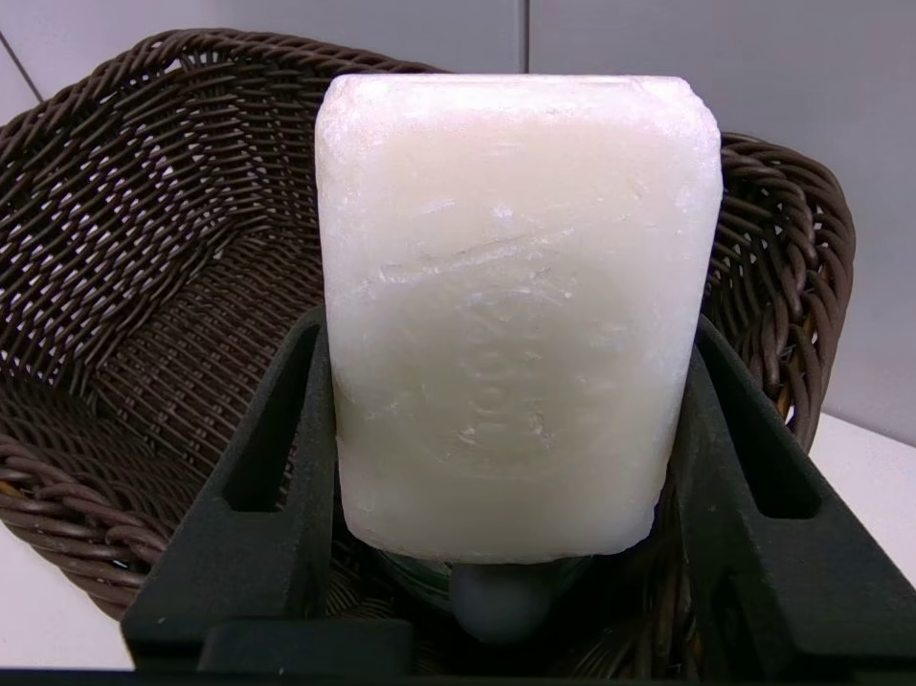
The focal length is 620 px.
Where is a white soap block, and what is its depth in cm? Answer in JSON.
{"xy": [519, 189], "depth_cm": 9.1}
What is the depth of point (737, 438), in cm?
10.1
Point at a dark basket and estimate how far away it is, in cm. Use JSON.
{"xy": [68, 293], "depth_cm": 27.0}
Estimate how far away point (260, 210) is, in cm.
32.6
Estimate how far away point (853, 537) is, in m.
0.077
